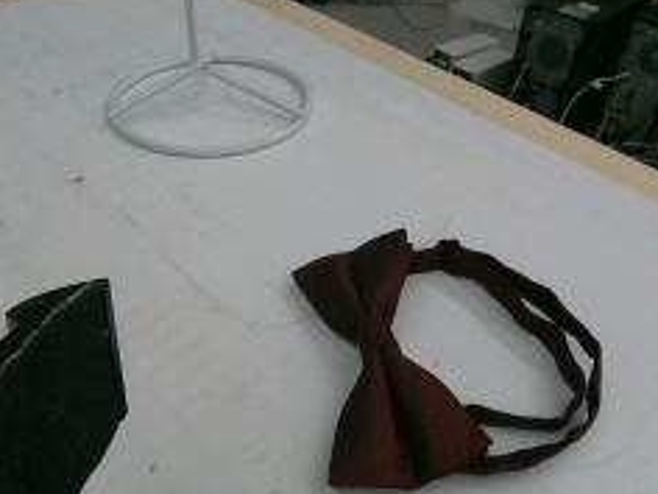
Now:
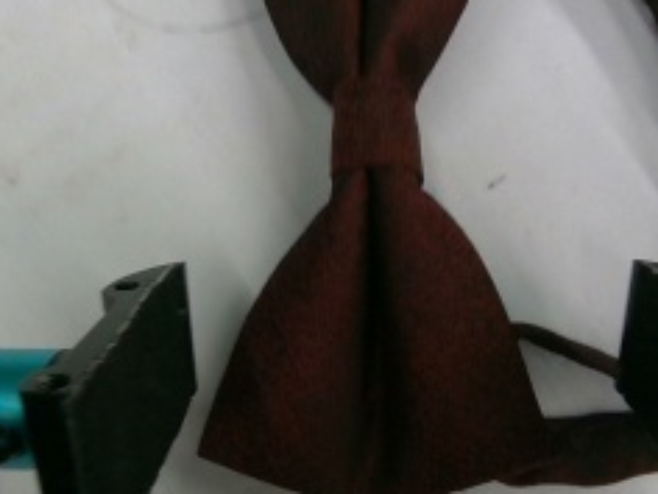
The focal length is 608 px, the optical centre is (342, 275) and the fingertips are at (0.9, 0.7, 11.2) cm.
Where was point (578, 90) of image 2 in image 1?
[464, 322]
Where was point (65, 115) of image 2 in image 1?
[230, 366]
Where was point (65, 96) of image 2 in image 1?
[229, 359]
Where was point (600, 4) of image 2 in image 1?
[462, 289]
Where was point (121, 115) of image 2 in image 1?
[256, 363]
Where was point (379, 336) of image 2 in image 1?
[402, 414]
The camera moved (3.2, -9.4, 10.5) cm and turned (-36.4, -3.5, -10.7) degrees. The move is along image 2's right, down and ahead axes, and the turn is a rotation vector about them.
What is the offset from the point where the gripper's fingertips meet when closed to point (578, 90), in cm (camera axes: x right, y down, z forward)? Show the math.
Same point in image 1: (464, 322)
Lens distortion: small
Corrected for the turn = (464, 322) rotated by (36.4, 3.5, 10.7) degrees = (556, -72)
Disparity in y = -72 - 90 = -162 px
Pixels from centre = -72 - 275 = -347 px
Depth = (focal length × move down - pixels from centre × move ahead) / disparity = (608 × (-9.4) - (-347) × 10.5) / (-162) = (-5715.2 - (-3643.5)) / (-162) = -2071.7 / (-162) = 12.8 cm
Right of the camera = (x - centre x) × depth / focal length = (578 - 342) × 12.8 / 608 = 5.0 cm
Down from the camera = (y - centre y) × depth / focal length = (90 - 275) × 12.8 / 608 = -3.9 cm
Offset = (right, down, depth) - fingertips = (5.0, -3.9, 12.8) - (0.9, 0.7, 11.2) = (4.1, -4.6, 1.6) cm
Between the fingers? no
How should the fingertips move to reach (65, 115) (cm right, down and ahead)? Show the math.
Same point in image 1: (230, 366)
Lens distortion: small
Corrected for the turn = (230, 366) rotated by (36.4, 3.5, 10.7) degrees = (281, -66)
Disparity in x = 281 - 65 = 216 px
Pixels from centre = 281 - 342 = -61 px
Depth = (focal length × move right - pixels from centre × move ahead) / disparity = (608 × 3.2 - (-61) × 10.5) / 216 = (1945.6 - (-640.5)) / 216 = 2586.1 / 216 = 12.0 cm
Right of the camera = (x - centre x) × depth / focal length = (65 - 342) × 12.0 / 608 = -5.5 cm
Down from the camera = (y - centre y) × depth / focal length = (115 - 275) × 12.0 / 608 = -3.2 cm
Offset = (right, down, depth) - fingertips = (-5.5, -3.2, 12.0) - (0.9, 0.7, 11.2) = (-6.4, -3.9, 0.8) cm
Between the fingers? no
